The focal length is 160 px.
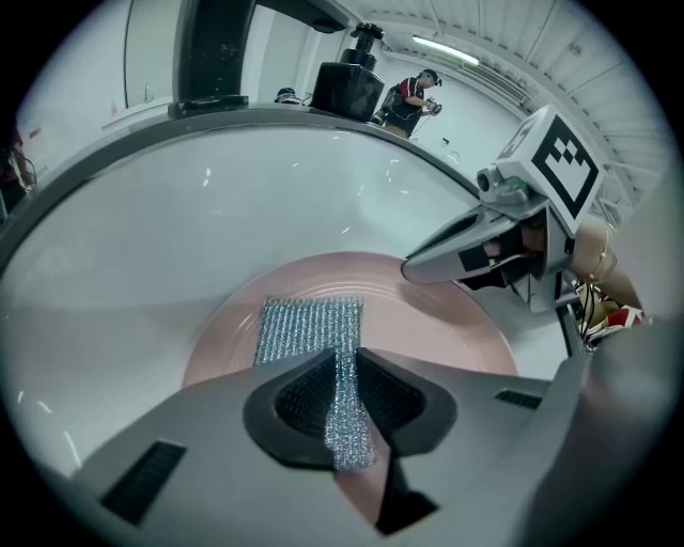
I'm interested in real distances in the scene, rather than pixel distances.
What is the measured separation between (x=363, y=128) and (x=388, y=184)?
80mm

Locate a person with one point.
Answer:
(412, 98)

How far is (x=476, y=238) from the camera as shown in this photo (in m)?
0.10

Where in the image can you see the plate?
[438,327]

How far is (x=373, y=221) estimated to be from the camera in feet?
0.68

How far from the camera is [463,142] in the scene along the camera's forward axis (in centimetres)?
249.2

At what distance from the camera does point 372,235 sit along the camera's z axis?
206 mm

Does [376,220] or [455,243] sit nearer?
[455,243]

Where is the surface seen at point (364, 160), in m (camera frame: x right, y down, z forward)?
(0.029, -0.149, 0.188)

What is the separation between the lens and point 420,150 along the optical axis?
17.5 cm

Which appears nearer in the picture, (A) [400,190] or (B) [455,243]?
(B) [455,243]

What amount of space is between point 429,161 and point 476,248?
155 millimetres

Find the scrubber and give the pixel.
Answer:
(311, 333)

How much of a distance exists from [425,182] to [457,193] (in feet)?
0.16

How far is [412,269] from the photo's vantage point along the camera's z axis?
0.466ft

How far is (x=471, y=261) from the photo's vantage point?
108 millimetres

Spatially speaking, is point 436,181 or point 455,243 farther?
point 436,181

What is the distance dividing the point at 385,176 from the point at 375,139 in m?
0.05

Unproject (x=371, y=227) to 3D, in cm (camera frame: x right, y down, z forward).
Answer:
(3.7, -6.1, 20.7)

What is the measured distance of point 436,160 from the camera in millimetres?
173
